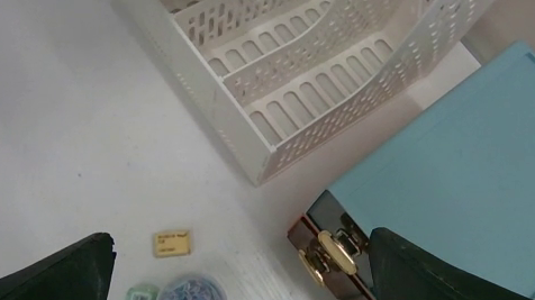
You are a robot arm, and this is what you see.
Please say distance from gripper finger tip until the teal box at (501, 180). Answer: 262 millimeters
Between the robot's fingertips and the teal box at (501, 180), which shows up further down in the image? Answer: the robot's fingertips
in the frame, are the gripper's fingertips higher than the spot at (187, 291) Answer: yes
